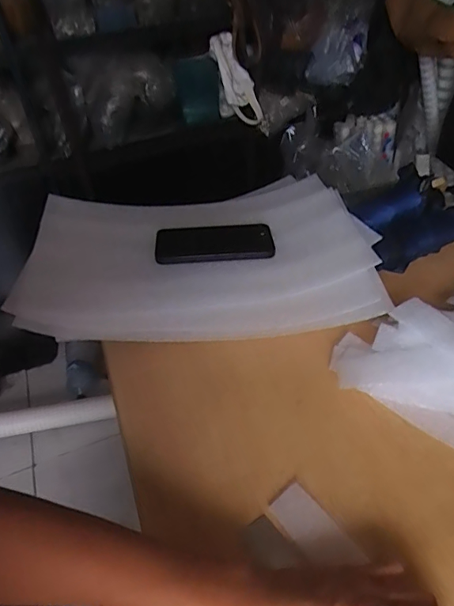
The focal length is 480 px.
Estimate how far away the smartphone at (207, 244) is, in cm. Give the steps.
Edge pixels: (155, 247), (273, 240)
Actual span across the line of sight: about 15.7 cm
Span in the image = sqrt((273 - 155)^2 + (247 - 240)^2) = 118 px
Depth = focal length * actual span / span in the image = 480 * 15.7 / 118 = 63.9 cm
